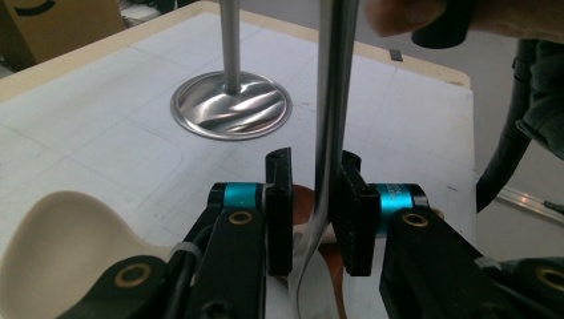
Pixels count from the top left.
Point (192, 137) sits 313 mm from the camera.
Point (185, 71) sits 406 mm from the camera.
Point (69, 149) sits 284 mm from the camera.
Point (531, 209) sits 1165 mm from the camera.
